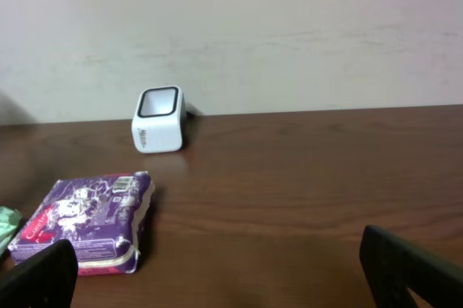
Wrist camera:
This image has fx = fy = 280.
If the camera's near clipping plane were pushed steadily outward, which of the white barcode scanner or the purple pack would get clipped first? The purple pack.
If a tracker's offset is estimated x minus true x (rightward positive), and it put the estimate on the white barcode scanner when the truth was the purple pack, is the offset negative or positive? Positive.
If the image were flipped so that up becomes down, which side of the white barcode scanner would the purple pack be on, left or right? Left.
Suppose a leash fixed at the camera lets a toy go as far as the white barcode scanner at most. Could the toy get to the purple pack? Yes.
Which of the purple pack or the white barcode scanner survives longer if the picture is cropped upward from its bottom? The white barcode scanner.
